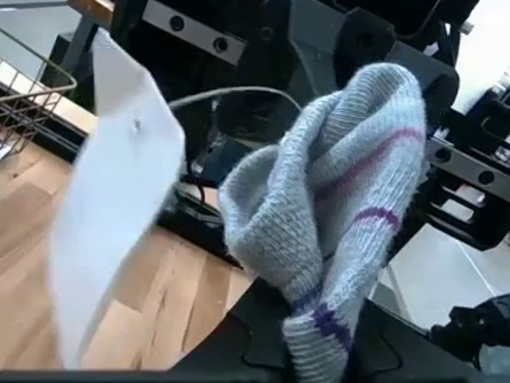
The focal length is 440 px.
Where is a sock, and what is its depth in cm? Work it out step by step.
Pixel: (316, 194)
Edges: (223, 213), (383, 264)
Apparent size = sqrt((383 - 223)^2 + (264 - 213)^2) = 168 px
True size ≈ 3.3 cm
Depth = focal length * true size / apparent size = 440 * 3.3 / 168 = 8.6 cm
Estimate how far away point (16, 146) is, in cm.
59.5
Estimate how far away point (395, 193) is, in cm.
7.8
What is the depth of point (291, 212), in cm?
8.3
